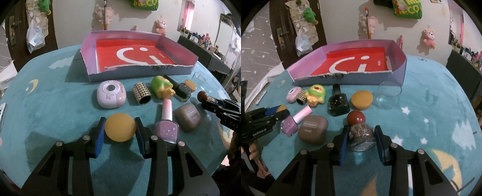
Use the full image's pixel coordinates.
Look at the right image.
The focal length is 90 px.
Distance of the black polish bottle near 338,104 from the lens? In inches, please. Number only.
5.8
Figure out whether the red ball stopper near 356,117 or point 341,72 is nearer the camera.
red ball stopper near 356,117
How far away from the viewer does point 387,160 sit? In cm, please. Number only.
6.3
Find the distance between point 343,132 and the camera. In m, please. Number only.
0.097
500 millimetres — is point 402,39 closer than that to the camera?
nope
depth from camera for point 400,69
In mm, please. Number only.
154
